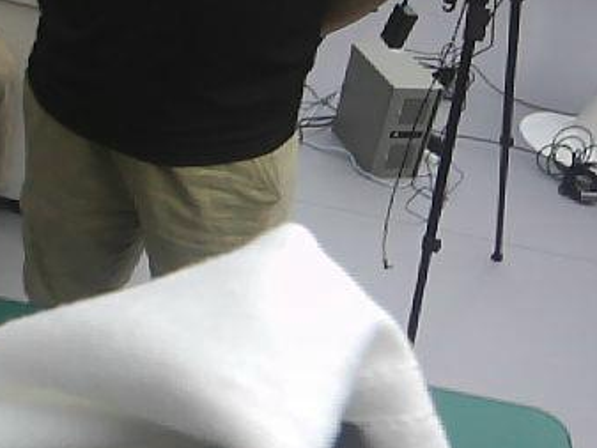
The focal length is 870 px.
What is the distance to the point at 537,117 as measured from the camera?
299.8 cm

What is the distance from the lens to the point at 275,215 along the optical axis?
1.005 meters

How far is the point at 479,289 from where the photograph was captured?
223.9 centimetres

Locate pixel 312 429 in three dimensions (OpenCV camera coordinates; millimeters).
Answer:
(2, 24, 103)

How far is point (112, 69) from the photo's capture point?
89.9 cm

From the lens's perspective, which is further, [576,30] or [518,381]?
[576,30]

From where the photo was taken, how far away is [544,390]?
1.962 meters

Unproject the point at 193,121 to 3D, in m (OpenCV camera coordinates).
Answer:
(-0.108, -0.106, 0.909)

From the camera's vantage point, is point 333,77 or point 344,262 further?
point 333,77

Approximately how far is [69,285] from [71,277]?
1.6 centimetres

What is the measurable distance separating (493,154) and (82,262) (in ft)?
6.630

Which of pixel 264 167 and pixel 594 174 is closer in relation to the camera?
pixel 264 167

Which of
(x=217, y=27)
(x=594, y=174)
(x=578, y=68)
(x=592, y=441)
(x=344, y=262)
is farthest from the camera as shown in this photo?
(x=578, y=68)

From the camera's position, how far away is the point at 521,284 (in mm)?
2300

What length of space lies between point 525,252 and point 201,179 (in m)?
1.660

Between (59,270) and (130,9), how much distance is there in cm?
40.1

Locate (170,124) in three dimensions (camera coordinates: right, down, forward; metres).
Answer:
(-0.133, -0.103, 0.913)

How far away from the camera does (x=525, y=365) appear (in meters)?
2.020

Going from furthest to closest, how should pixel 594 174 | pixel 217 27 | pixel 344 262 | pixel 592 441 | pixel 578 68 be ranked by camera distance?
pixel 578 68, pixel 594 174, pixel 344 262, pixel 592 441, pixel 217 27

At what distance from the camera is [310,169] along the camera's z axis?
8.504 feet

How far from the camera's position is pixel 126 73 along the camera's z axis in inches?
35.19

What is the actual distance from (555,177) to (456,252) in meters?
0.672

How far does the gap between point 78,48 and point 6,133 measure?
133.8 cm
